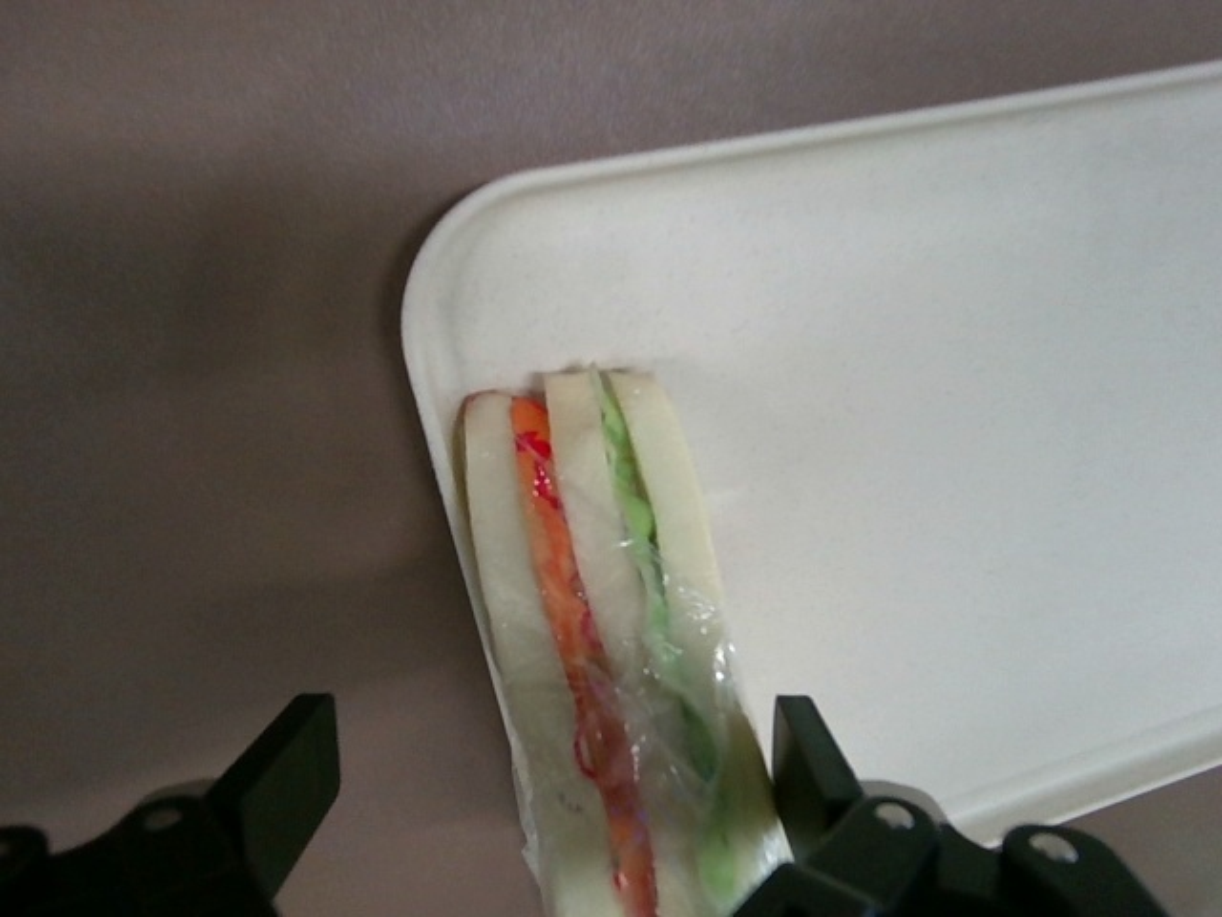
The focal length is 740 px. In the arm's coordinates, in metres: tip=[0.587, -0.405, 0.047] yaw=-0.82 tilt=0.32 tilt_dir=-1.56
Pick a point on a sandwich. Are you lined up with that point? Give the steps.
Sandwich: pixel (594, 633)
Where the gripper would land: (561, 705)
Offset right in the picture ≈ 0.006 m
Offset up in the picture ≈ 0.024 m
Picture right, in the arm's axes = (cos(yaw), sin(yaw)) = (cos(-0.82), sin(-0.82)) = (0.682, -0.731)
Picture up, in the arm's axes = (-sin(yaw), cos(yaw)) = (0.731, 0.682)
Move = offset right × picture right + offset up × picture up = 0.006 × (0.682, -0.731) + 0.024 × (0.731, 0.682) = (0.022, 0.012) m
New position = tip + move = (0.587, -0.405) + (0.022, 0.012) = (0.609, -0.393) m
Distance to move = √(0.022² + 0.012²) = 0.025 m
Lined up (within 0.02 m)? 0.025 ≥ 0.02, so no
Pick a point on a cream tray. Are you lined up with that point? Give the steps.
Cream tray: pixel (957, 384)
Where the gripper would land: (561, 705)
Offset right in the picture ≈ 0.126 m
Offset up in the picture ≈ 0.052 m
Picture right, in the arm's axes = (cos(yaw), sin(yaw)) = (cos(-0.82), sin(-0.82)) = (0.682, -0.731)
Picture up, in the arm's axes = (-sin(yaw), cos(yaw)) = (0.731, 0.682)
Move = offset right × picture right + offset up × picture up = 0.126 × (0.682, -0.731) + 0.052 × (0.731, 0.682) = (0.124, -0.057) m
New position = tip + move = (0.587, -0.405) + (0.124, -0.057) = (0.711, -0.462) m
Distance to move = √(0.124² + (-0.057)²) = 0.136 m
Lined up (within 0.02 m)? 0.136 ≥ 0.02, so no
